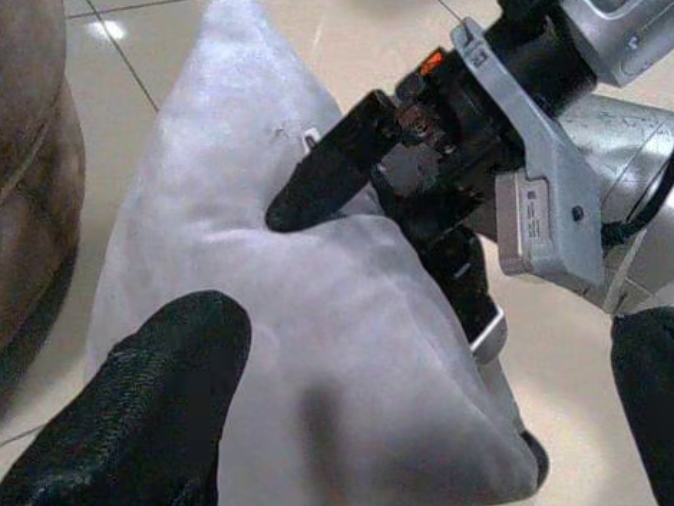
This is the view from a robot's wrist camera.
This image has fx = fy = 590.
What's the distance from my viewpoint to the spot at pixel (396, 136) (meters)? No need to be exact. 0.23 m.
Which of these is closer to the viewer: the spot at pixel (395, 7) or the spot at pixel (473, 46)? The spot at pixel (473, 46).
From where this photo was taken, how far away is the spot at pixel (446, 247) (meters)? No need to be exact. 0.27 m.
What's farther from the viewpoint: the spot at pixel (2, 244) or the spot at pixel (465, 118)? The spot at pixel (2, 244).
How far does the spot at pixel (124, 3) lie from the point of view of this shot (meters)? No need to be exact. 0.89 m.
